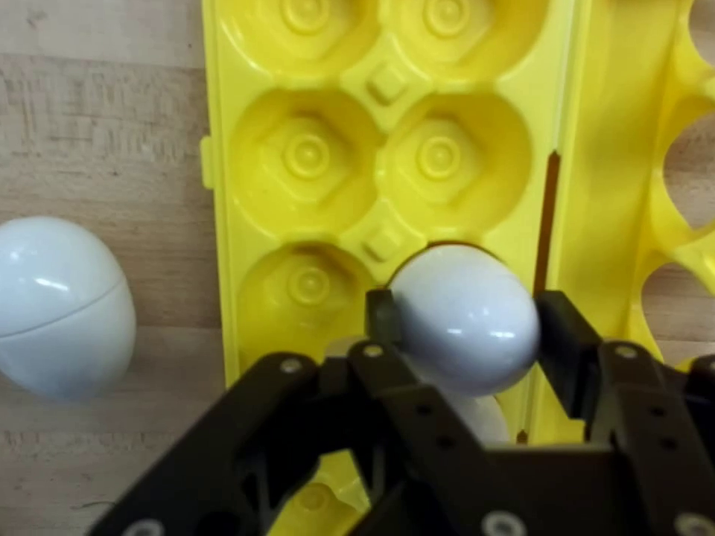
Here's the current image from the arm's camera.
in the picture how much farther away the point at (669, 280) is than the point at (701, 62)
I need it in centimetres. Just the number. -> 4.3
The yellow egg carton near (380, 242): less than 6.9 cm from camera? Write 1 for yes and 0 for no. -> 0
depth of the point at (661, 200)
I need it in centimetres. Just the number. -> 19.2
How much distance separates the camera from the point at (47, 132)? I need it in centimetres. Just the number. -> 18.6
the camera and the point at (360, 167) less than 10 cm apart? Write 1 for yes and 0 for no. -> 0
What's the depth of the point at (64, 156) in this frame? I need it in centimetres. Just the number. -> 18.9
